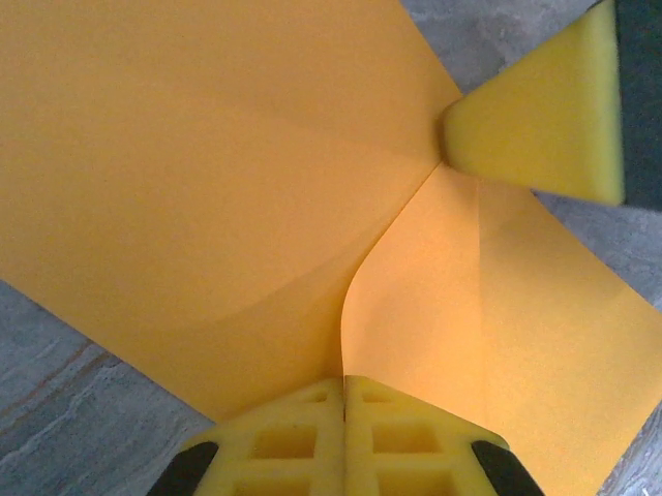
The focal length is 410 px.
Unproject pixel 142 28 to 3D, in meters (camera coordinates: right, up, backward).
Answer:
(-0.035, 0.040, -0.073)

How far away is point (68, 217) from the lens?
6.9 centimetres

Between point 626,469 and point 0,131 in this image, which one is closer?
point 0,131

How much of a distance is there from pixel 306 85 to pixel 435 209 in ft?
0.14

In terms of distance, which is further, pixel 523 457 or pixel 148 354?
pixel 523 457

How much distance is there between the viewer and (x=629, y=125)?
2.72 inches

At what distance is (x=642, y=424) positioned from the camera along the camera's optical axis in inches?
6.11

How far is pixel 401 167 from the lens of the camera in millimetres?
99

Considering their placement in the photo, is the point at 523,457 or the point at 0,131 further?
the point at 523,457

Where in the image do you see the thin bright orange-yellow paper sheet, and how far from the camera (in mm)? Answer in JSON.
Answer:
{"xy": [207, 155], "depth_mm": 79}

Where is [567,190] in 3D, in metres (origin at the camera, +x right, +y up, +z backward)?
(0.044, 0.011, -0.077)

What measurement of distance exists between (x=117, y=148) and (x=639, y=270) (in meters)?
0.17

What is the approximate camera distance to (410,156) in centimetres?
10.0

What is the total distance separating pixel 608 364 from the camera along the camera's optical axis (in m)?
0.14

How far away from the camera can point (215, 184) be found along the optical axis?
8.0 cm

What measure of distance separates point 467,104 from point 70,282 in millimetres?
88

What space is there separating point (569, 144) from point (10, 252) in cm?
9.9

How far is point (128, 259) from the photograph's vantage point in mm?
74
